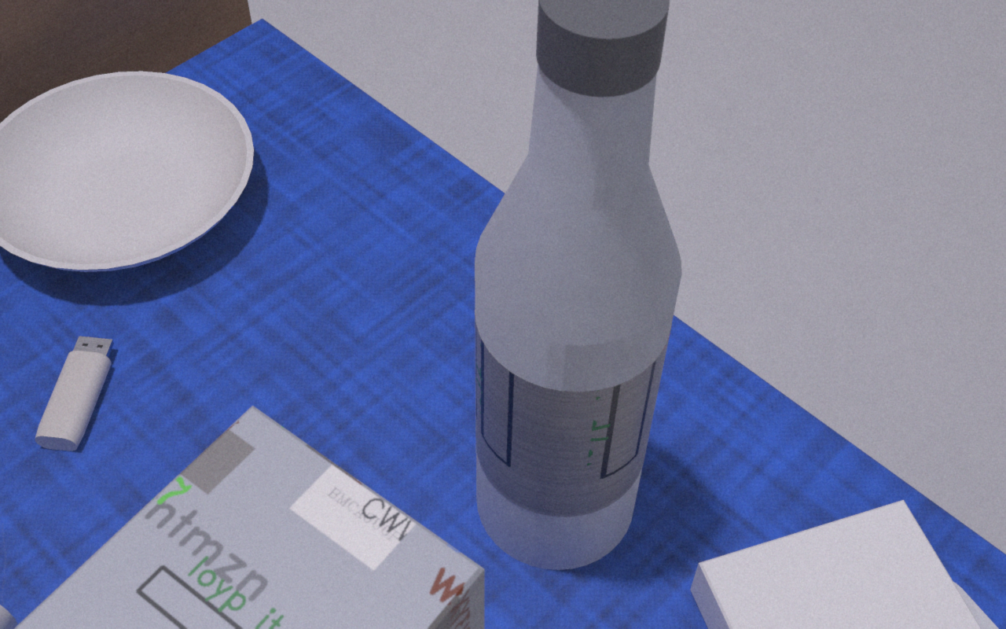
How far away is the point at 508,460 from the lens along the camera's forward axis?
0.390 m

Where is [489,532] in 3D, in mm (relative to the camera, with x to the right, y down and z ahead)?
(-5, 81, 444)

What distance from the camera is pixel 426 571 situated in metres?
0.206

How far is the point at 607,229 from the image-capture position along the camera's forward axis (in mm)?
311

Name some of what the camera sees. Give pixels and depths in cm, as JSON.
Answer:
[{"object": "bottle", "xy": [575, 294], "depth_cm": 32.1}, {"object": "plug", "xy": [75, 395], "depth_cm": 47.0}]

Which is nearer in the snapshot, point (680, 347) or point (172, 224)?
point (680, 347)

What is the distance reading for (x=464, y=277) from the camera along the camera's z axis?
52.2 cm

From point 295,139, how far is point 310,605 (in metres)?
0.401

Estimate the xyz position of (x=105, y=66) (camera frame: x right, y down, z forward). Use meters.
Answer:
(-0.202, -0.126, 0.611)

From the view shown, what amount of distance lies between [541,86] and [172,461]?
24.9 cm

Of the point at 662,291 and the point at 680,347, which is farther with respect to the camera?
the point at 680,347

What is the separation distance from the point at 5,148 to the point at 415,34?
4.815 ft

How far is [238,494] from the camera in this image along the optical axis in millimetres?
215

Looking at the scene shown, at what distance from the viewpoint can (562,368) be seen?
339 millimetres

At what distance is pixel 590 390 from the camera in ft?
1.139

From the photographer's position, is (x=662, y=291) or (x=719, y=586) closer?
(x=662, y=291)

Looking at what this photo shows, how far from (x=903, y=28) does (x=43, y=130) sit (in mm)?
1718

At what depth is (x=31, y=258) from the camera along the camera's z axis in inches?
19.45
